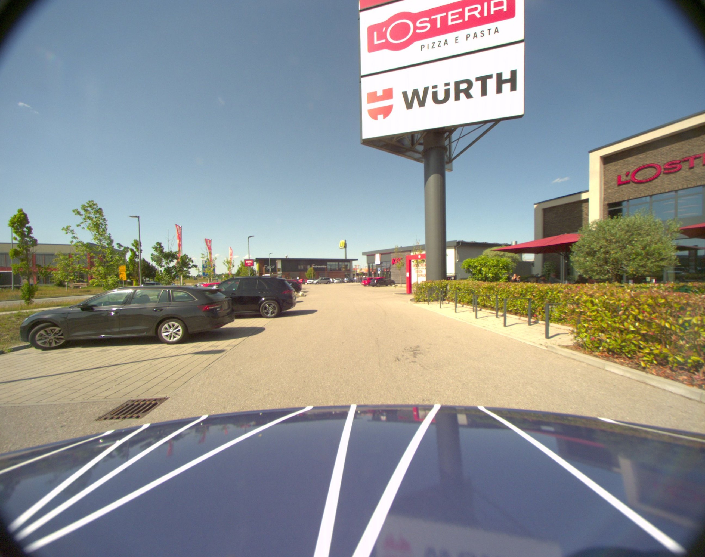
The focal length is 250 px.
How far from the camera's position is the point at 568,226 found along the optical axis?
18.2 metres

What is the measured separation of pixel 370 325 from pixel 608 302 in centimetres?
583

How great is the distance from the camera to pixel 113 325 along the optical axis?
589 centimetres

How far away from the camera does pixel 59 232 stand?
447 inches

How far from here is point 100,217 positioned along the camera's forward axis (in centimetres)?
1231

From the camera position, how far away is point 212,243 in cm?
2833

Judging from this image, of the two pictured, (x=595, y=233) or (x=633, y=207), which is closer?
(x=595, y=233)

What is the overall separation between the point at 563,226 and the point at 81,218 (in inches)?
1173

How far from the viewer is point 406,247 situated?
39.4 m

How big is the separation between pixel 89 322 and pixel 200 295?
2.36 metres

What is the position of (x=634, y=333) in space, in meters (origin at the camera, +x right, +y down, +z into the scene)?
(4.07, 0.76, 3.59)

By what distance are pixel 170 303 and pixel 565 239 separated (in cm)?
1493

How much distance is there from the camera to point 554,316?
7.17 meters

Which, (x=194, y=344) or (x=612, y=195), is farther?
(x=612, y=195)

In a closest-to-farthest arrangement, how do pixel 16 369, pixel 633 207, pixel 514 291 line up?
pixel 16 369 < pixel 514 291 < pixel 633 207

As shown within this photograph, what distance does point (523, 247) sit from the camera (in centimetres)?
1178

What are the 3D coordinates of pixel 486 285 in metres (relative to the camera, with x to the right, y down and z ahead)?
(6.21, 0.19, 11.55)

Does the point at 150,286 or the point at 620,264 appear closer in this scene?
the point at 620,264

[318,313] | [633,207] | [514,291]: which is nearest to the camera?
[514,291]

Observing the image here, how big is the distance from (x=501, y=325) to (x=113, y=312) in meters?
10.5

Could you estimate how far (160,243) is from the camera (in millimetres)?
17155

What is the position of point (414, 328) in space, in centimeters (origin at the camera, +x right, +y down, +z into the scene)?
(191, 148, 782)

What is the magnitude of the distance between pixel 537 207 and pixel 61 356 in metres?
26.8
